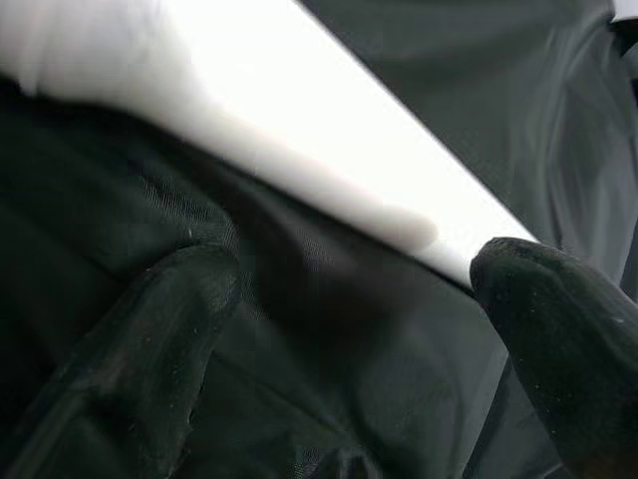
Looking at this photo, what's the depth of the point at x=261, y=419?
Options: 40 cm | 6 cm | 11 cm | 21 cm
11 cm

What's the camera depth reading for the point at x=550, y=377?
Options: 7 cm | 1 cm | 3 cm | 2 cm
7 cm

I want to know how far the point at x=106, y=208 is from the camera.
Options: 34 cm | 17 cm | 5 cm | 9 cm
9 cm

Based on this photo, what's the distance between the point at x=398, y=406 and the point at x=261, y=419?
Options: 2 cm | 4 cm
4 cm

